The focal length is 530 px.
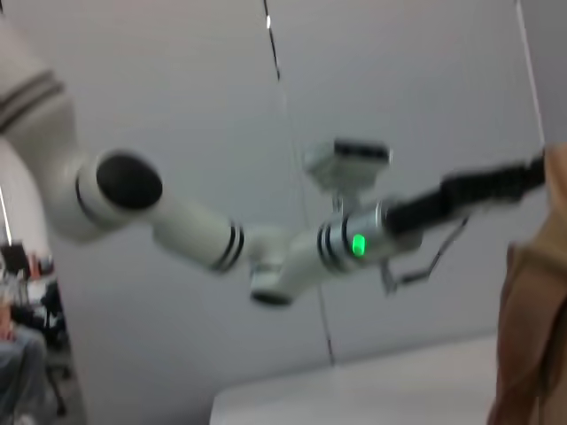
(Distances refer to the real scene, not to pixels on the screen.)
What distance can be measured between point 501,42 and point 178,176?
1.848ft

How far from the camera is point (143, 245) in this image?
0.838 metres

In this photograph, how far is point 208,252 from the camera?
55.1cm

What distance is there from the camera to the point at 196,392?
85.2 cm

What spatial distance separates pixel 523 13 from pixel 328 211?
1.478 ft

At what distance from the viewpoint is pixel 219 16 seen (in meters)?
0.841

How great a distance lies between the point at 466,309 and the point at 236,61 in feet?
1.792

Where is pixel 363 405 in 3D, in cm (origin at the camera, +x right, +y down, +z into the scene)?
(9.3, 24.0, 67.7)

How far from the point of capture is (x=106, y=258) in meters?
0.833

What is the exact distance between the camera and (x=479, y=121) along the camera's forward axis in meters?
0.880

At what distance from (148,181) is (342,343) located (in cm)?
50.1

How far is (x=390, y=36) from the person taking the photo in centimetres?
86.3

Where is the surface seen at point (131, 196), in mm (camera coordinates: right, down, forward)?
(-142, -16, 483)

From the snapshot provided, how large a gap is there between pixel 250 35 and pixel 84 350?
552 mm

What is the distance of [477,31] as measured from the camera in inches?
34.38

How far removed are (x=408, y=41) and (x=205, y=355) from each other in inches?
23.53

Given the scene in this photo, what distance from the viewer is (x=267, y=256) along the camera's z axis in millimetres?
584

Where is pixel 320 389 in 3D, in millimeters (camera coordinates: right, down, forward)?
(43, 247, 758)
